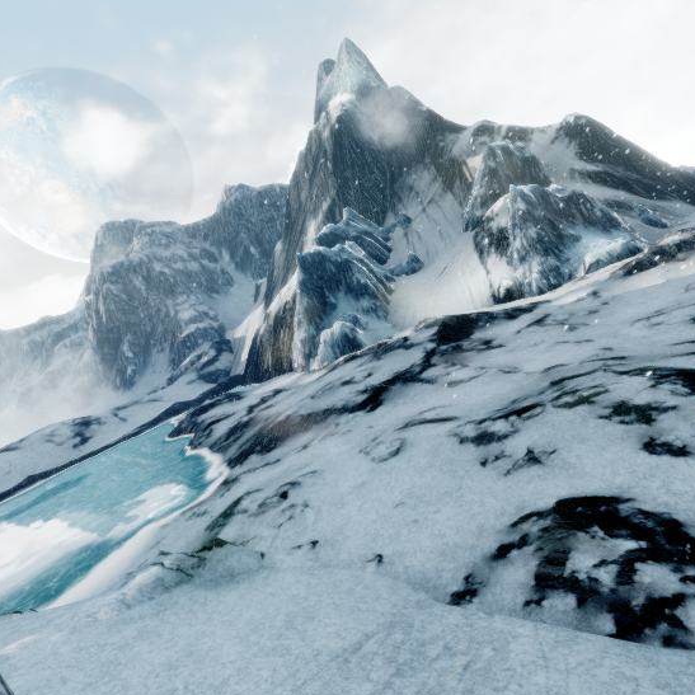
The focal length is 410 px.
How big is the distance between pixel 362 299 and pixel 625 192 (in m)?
19.4

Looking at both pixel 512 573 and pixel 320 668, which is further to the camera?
pixel 512 573

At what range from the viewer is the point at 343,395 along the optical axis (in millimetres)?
12499

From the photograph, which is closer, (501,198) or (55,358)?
(501,198)

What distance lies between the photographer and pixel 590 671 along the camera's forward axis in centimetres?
225

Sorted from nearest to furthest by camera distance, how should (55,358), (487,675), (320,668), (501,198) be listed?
(487,675) < (320,668) < (501,198) < (55,358)

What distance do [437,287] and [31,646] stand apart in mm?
24615

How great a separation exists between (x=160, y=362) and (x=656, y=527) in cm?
6197

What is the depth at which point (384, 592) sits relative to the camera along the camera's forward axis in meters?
3.90

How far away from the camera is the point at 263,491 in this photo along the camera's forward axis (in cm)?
828

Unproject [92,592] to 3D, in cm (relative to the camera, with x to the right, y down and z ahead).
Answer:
(-486, 468, 788)

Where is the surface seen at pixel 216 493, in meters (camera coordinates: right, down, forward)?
(-3.27, 3.66, 10.27)

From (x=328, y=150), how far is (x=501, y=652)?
161 feet

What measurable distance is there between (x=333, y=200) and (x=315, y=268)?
54.6 ft

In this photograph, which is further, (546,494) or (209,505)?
(209,505)

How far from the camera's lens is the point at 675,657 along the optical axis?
7.04 ft

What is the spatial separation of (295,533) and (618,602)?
436 centimetres

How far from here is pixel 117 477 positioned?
19.5 m

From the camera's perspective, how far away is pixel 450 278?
26.0 meters

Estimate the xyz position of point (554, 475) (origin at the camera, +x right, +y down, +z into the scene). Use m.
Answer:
(2.46, 1.52, 4.70)

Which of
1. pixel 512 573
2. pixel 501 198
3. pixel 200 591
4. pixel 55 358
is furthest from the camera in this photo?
pixel 55 358

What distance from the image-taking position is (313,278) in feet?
93.8

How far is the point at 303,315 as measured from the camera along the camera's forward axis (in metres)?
27.8
